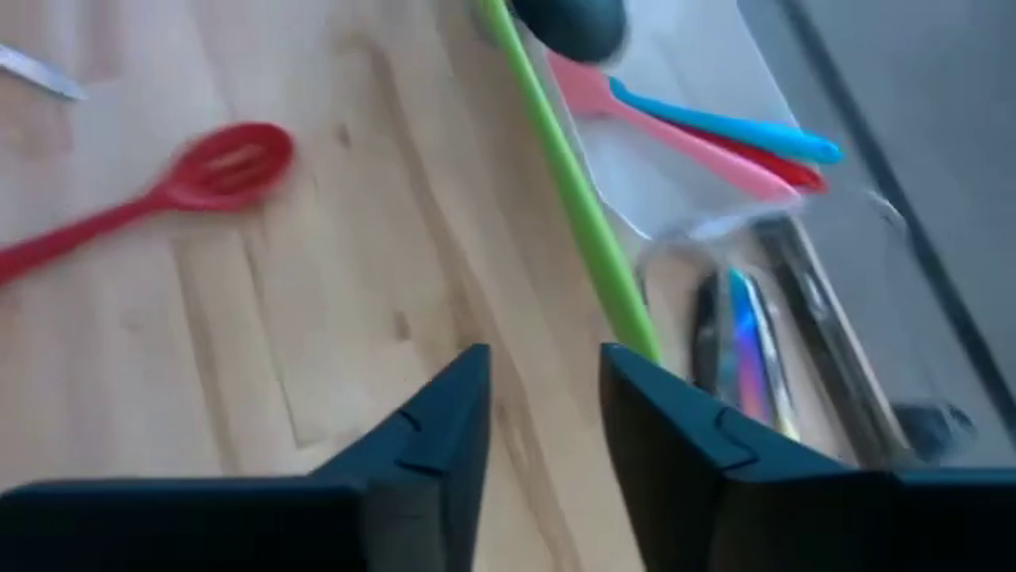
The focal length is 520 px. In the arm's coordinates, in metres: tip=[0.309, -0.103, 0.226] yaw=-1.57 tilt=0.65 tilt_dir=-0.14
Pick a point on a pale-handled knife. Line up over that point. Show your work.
Pale-handled knife: pixel (37, 72)
Where the gripper would land: (483, 413)
Gap right in the picture ≈ -0.310 m
Gap up in the picture ≈ 0.222 m
Picture right, in the arm's axes = (cos(yaw), sin(yaw)) = (cos(-1.57), sin(-1.57)) = (0.001, -1.000)
Picture up, in the arm's axes = (-sin(yaw), cos(yaw)) = (1.000, 0.001)
Move = gap right × picture right + gap up × picture up = -0.310 × (0.001, -1.000) + 0.222 × (1.000, 0.001) = (0.222, 0.310) m
Target = tip + move = (0.309, -0.103) + (0.222, 0.310) = (0.531, 0.207) m
Distance to move = √(0.222² + 0.310²) = 0.381 m
Lined up to begin with (within 0.02 m)? 0.381 ≥ 0.02, so no
